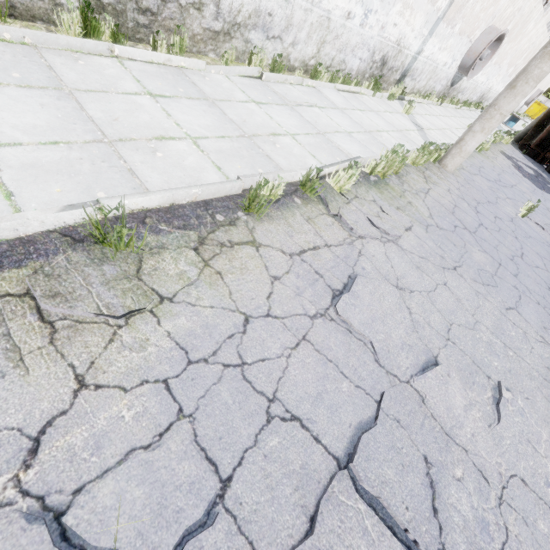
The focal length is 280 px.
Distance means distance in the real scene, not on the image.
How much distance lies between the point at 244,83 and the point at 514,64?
2665 centimetres

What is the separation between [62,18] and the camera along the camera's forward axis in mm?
3721

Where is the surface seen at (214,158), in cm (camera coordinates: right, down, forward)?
(-77, -148, 350)

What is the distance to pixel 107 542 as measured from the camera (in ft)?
4.09

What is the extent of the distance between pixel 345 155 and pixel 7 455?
5694 millimetres

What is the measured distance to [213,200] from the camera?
3002mm

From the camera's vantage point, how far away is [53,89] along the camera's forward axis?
3.09 metres

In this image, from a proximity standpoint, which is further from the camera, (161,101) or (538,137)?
(538,137)

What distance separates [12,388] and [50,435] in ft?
1.08

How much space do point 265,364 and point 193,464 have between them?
0.77 metres

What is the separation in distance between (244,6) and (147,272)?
616 centimetres

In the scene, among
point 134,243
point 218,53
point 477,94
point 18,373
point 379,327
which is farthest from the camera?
point 477,94

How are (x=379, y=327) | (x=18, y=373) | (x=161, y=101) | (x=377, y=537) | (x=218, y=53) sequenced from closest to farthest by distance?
(x=18, y=373)
(x=377, y=537)
(x=379, y=327)
(x=161, y=101)
(x=218, y=53)

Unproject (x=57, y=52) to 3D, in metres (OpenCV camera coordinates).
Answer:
(-2.83, -2.89, 3.57)

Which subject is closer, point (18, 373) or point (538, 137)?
point (18, 373)

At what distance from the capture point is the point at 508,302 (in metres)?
4.22

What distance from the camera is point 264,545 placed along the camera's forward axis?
1.47 metres

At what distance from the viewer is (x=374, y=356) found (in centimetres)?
255

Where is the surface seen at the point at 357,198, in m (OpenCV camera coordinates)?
(1.31, -1.22, 4.38)

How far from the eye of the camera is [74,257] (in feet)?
6.39

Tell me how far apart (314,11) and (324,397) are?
8.38m

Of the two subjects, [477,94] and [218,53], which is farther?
[477,94]

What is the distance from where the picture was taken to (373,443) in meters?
1.97
